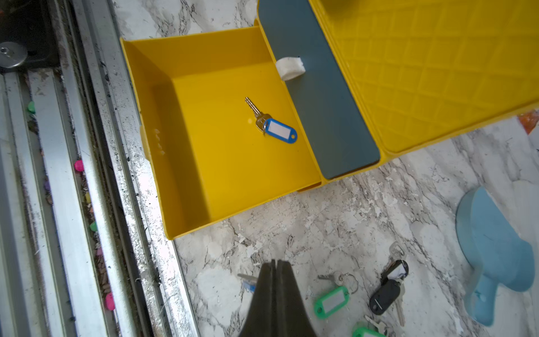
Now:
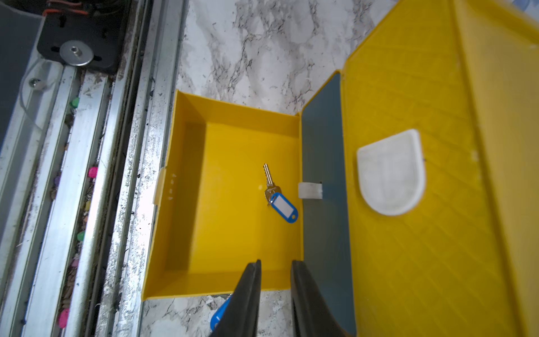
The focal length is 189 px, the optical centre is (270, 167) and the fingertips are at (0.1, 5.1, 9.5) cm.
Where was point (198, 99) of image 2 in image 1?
[148, 45]
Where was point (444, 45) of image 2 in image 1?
out of view
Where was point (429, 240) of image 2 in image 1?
out of view
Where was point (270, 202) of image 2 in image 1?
[265, 130]
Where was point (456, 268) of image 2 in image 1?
out of view
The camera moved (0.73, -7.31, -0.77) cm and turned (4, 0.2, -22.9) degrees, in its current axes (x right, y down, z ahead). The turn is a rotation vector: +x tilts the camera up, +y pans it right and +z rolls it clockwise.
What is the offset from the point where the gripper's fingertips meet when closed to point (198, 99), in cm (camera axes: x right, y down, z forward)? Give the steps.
Same point in image 1: (148, 45)
Lens distortion: small
Without the rotation = (148, 45) rotated by (-4, -0.2, 22.9) degrees = (205, 27)
Parallax in y = 27 - 99 = -72 px
Pixels from centre = 27 - 167 = -140 px
Depth = (focal length * move down - pixels from centre * move ahead) / parallax = (189 * (-7.31) - (-140) * (-0.77)) / (-72) = (-1381.59 - 107.8) / (-72) = -1489.39 / (-72) = 20.7 cm
Right of the camera ≈ -7.9 cm
Down from the camera ≈ -6.9 cm
Offset = (right, down, depth) - fingertips = (-7.9, -6.9, 20.7) - (0.1, 5.1, 9.5) = (-8.0, -12.0, 11.2) cm
Between the fingers? no
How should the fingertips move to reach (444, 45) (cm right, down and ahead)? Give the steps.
Same point in image 1: out of view, so can't triangulate
Estimated depth ≈ 8.6 cm
Right of the camera ≈ 7.9 cm
Down from the camera ≈ -5.2 cm
Offset = (right, down, depth) - fingertips = (7.9, -5.2, 8.6) - (0.1, 5.1, 9.5) = (7.8, -10.3, -0.9) cm
Between the fingers? no
